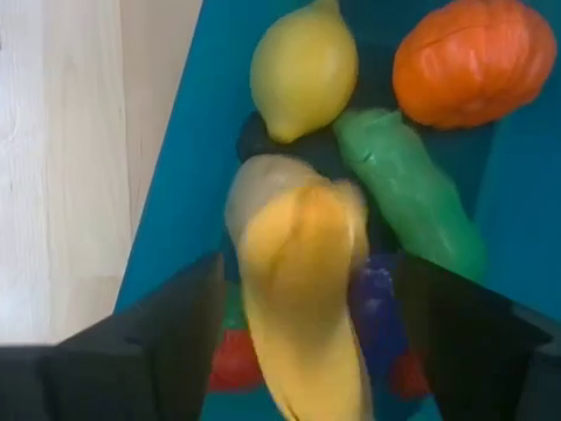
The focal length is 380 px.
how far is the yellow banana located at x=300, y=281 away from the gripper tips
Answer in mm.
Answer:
About 9 mm
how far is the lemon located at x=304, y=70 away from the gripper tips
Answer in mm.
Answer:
About 76 mm
